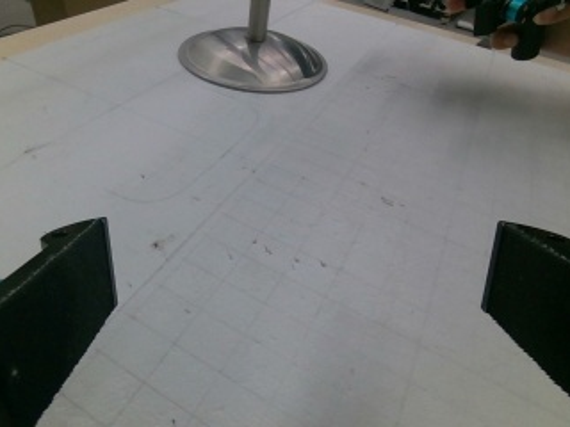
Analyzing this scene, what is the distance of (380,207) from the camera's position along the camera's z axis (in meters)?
0.25

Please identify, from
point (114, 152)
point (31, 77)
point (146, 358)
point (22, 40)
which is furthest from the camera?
point (22, 40)

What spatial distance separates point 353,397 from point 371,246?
8.9 centimetres

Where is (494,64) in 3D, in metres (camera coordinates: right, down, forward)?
(0.251, -0.179, 0.479)

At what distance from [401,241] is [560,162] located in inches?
7.61

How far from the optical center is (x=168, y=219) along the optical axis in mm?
215

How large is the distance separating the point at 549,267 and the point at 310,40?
16.94 inches

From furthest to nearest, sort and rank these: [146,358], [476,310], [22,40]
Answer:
[22,40]
[476,310]
[146,358]

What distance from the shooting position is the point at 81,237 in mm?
82

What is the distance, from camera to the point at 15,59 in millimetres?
319

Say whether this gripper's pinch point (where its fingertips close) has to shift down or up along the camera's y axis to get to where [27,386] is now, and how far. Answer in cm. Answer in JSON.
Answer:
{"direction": "down", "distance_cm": 2.2}

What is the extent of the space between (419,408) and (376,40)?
1.438 ft

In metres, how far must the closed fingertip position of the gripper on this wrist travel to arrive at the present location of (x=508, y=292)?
0.05

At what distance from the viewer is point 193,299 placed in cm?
18.1

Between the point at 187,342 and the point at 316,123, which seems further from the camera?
the point at 316,123

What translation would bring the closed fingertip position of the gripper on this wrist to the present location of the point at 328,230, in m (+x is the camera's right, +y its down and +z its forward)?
(0.023, 0.002, 0.115)

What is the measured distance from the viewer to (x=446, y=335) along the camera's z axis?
0.624 feet

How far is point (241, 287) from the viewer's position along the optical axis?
0.625ft

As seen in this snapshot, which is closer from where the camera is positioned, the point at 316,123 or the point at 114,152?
the point at 114,152

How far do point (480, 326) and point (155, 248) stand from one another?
0.17m

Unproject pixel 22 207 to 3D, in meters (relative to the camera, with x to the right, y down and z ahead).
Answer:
(-0.146, -0.003, 0.204)

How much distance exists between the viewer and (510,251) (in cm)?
8.7

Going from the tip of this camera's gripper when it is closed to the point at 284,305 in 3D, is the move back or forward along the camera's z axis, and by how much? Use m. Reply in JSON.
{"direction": "forward", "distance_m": 0.073}

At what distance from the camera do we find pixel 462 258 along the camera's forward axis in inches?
9.06

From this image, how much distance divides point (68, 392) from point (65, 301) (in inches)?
3.70

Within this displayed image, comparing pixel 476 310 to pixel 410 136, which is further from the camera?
pixel 410 136

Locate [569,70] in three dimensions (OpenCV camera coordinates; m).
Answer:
(0.354, -0.179, 0.504)
